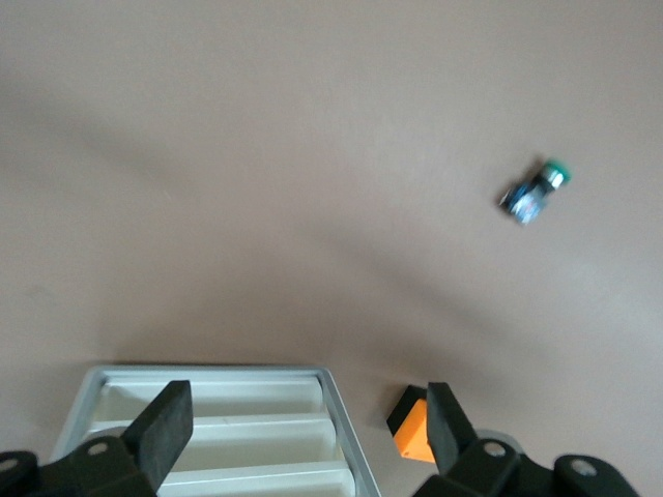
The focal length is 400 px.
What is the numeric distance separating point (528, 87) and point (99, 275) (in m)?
0.521

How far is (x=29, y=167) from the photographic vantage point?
0.374 m

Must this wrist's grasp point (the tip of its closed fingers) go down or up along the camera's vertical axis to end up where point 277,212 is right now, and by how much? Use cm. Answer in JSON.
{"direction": "up", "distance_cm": 10.7}

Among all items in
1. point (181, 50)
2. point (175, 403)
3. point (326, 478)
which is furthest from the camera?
point (326, 478)

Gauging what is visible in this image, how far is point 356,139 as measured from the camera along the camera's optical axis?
17.08 inches

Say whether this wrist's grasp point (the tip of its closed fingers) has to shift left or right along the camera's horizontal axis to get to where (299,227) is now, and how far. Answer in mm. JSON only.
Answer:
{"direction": "left", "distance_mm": 29}

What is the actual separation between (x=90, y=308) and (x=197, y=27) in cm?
31.2

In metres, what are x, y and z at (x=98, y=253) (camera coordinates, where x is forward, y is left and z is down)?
(0.418, 0.247, 0.000)

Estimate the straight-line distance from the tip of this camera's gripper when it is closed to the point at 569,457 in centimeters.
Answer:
9.5

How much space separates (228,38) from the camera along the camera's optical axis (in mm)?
370

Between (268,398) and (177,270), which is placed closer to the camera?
(177,270)

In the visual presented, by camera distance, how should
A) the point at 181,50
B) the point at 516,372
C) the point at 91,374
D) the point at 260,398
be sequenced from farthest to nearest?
1. the point at 516,372
2. the point at 260,398
3. the point at 91,374
4. the point at 181,50

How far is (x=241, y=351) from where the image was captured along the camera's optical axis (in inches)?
19.90

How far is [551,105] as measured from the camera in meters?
0.470

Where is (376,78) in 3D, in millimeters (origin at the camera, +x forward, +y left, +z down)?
(414, -43, -181)

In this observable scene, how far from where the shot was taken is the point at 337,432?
1.481ft

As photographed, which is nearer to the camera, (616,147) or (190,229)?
(190,229)

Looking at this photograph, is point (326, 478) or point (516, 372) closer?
point (326, 478)

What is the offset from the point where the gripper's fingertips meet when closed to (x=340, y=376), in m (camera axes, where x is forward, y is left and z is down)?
(0.392, -0.018, 0.109)

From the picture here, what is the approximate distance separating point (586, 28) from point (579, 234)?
25.8 centimetres

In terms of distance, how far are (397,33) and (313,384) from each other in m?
0.419

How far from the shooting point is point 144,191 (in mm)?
405

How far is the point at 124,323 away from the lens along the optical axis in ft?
1.493

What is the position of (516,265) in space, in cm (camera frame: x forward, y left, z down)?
(55.1, -25.0, 1.7)

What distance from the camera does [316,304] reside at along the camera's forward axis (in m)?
0.503

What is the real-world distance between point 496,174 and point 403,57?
0.599 feet

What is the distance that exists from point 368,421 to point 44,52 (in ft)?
1.914
